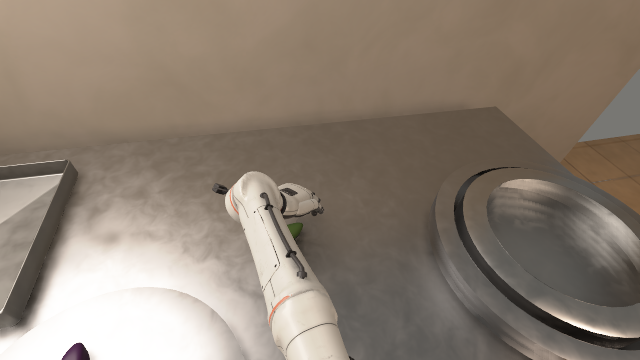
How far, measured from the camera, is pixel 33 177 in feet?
3.234

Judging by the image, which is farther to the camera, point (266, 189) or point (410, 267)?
point (410, 267)

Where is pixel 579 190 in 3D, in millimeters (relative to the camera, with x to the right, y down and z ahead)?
(793, 32, 943)

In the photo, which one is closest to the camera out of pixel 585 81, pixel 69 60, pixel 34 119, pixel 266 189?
pixel 266 189

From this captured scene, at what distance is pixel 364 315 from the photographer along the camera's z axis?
75.4 cm

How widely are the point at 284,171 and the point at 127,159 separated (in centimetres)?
54.9

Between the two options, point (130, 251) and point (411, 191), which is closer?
point (130, 251)

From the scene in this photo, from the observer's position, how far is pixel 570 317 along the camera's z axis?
2.200ft

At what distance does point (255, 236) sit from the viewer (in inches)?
18.35

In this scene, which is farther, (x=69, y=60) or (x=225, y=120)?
(x=225, y=120)

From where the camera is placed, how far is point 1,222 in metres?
0.866

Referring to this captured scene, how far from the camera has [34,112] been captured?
1.123 m

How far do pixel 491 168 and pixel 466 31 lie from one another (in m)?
0.662

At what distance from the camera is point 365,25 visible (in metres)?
1.192

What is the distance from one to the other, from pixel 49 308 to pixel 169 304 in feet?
0.922

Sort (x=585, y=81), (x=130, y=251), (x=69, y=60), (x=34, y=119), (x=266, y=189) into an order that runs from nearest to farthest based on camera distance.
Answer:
(x=266, y=189) < (x=130, y=251) < (x=69, y=60) < (x=34, y=119) < (x=585, y=81)

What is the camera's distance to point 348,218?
95.7cm

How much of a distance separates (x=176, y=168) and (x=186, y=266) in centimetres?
39.1

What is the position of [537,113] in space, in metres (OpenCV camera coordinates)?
(1.278, -0.391, 1.813)

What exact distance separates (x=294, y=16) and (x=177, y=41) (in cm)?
41.8

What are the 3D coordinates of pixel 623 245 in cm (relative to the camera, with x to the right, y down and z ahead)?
(90.3, 19.5, 91.8)

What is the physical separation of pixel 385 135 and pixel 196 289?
885mm

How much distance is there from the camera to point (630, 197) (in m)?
2.275
